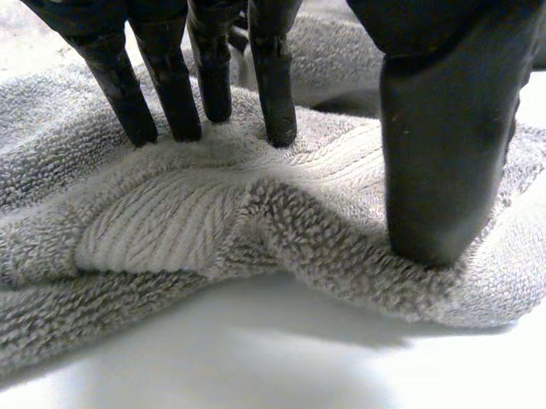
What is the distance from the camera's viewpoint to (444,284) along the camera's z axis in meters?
0.108

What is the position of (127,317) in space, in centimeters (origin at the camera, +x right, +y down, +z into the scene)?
(-5.2, 3.9, 11.8)

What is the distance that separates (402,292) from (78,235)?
0.375ft

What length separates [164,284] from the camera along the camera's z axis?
121 mm

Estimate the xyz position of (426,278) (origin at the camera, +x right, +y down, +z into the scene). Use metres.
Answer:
(0.050, 0.023, 0.109)

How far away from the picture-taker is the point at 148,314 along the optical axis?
12.1cm

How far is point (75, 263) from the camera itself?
0.120m

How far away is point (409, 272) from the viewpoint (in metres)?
0.110

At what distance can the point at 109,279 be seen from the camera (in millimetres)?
119

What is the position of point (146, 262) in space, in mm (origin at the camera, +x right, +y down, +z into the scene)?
(-44, 19, 115)

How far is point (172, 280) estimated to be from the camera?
0.122 metres

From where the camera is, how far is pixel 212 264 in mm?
119

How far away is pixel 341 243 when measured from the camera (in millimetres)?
113
